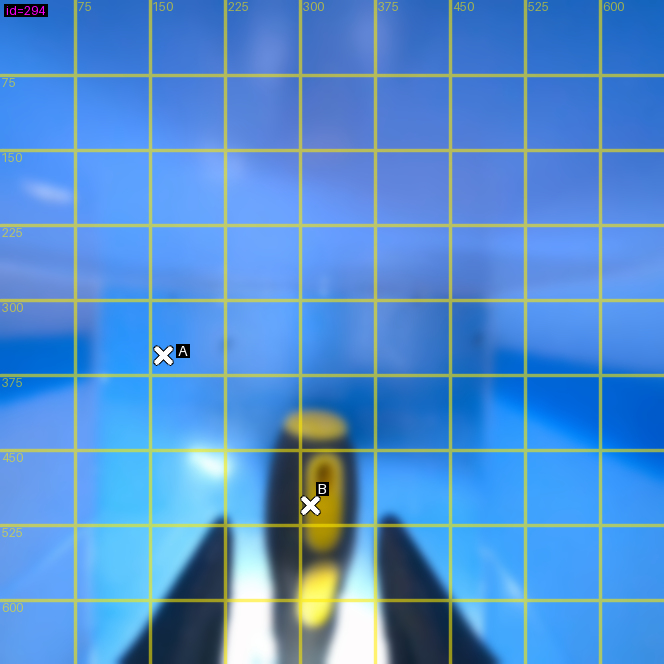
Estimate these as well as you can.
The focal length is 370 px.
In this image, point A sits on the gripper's left.
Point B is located 0.009 m from the end effector's fingertips.
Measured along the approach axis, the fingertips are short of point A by 0.043 m.
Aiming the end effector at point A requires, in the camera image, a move up.
